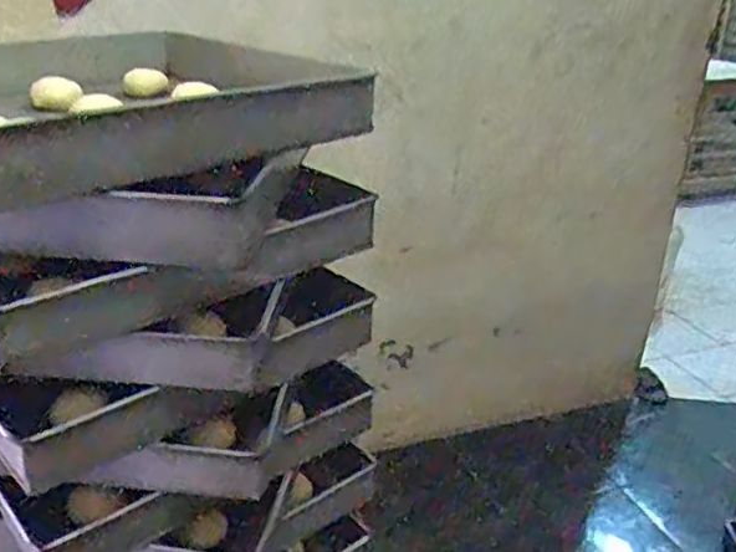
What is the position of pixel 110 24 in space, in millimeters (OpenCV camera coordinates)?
(-577, -563, 1612)

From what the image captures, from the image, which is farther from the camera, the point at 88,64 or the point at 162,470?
the point at 88,64

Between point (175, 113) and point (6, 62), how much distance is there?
1.353 feet

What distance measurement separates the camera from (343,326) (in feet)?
2.779

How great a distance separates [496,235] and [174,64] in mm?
511

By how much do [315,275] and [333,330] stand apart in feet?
0.231

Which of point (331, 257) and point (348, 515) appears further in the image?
point (348, 515)

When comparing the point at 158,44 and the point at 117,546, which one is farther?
the point at 158,44

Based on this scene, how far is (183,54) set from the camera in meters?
1.005

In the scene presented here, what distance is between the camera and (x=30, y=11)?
1.556 m

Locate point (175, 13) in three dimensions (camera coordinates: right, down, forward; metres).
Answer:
(-0.434, -0.595, 1.636)

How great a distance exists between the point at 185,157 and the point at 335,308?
0.920ft

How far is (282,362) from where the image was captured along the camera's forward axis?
0.845 meters

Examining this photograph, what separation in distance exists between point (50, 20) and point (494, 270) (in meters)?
1.156

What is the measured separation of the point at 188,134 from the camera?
2.005 feet

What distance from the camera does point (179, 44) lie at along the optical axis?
1004 millimetres

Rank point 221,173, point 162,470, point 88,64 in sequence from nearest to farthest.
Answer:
point 221,173
point 162,470
point 88,64

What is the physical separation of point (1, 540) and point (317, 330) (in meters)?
0.408

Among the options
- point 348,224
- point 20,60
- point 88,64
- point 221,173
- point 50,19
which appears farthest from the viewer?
point 50,19

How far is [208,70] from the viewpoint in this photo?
3.280ft

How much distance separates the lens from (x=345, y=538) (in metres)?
0.968

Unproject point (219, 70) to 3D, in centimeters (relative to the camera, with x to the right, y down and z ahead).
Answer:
(-20.1, -27.9, 98.3)

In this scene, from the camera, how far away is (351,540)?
3.186ft
